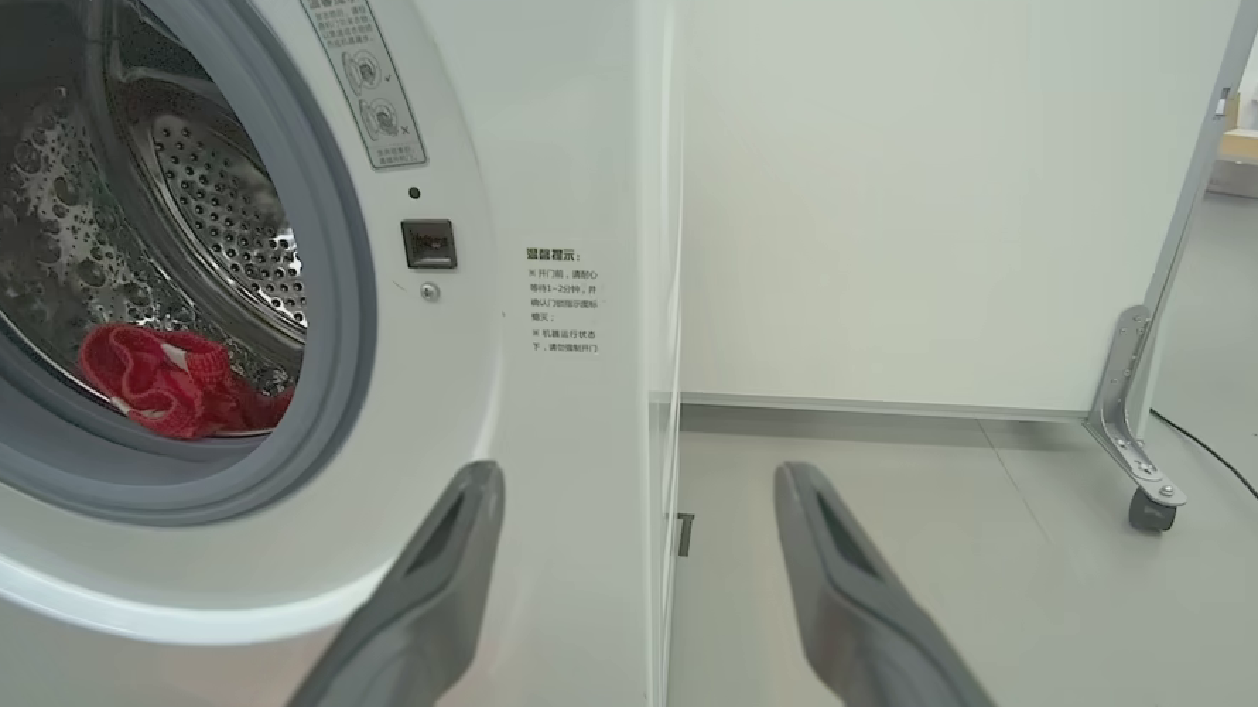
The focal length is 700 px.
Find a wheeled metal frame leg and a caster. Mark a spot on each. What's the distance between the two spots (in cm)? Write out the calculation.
Wheeled metal frame leg: pixel (1111, 429), depth ≈ 86.7 cm
Caster: pixel (1149, 516), depth ≈ 76.8 cm
Offset across the image ≈ 10.0 cm
Depth offset = 86.7 − 76.8 = 9.9 cm
Total distance = √(offset across the image² + depth offset²) = √(10.0² + 9.9²) = 14.1 cm
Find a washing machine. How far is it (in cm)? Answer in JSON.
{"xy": [276, 132], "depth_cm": 25.7}
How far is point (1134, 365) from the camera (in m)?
0.84
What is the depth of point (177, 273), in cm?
61.9
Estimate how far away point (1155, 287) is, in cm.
79.3
